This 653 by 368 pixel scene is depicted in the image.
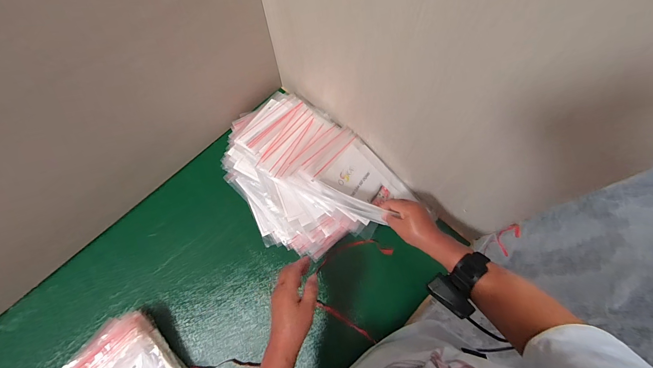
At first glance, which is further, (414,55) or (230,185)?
(230,185)

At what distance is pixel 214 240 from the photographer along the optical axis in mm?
647

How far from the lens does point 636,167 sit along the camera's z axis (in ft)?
0.926

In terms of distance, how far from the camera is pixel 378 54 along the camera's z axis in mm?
425

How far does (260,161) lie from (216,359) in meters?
0.392

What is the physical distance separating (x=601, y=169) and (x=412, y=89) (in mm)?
237

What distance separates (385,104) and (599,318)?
1466 mm

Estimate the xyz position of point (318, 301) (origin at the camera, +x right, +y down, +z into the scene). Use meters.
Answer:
(-0.016, 0.237, 0.593)

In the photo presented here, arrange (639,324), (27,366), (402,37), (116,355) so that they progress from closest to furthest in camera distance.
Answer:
(402,37) < (116,355) < (27,366) < (639,324)

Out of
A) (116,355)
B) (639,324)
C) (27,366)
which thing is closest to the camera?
(116,355)

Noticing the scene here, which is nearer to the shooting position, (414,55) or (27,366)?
(414,55)

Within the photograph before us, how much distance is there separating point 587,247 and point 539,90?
1456mm

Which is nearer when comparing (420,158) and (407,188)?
(420,158)

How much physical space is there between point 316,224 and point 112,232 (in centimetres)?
45.4

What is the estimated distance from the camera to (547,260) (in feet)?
4.388

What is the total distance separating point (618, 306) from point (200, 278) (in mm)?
1663

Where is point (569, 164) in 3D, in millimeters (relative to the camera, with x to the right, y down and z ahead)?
(276, -22, 332)

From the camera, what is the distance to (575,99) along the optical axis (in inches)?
10.97

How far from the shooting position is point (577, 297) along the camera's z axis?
1275mm

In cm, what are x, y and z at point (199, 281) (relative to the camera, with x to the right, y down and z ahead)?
(-26.6, 20.5, 61.4)

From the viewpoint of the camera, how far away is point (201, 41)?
0.599m

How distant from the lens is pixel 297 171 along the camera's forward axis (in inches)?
22.60

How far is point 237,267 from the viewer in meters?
0.623
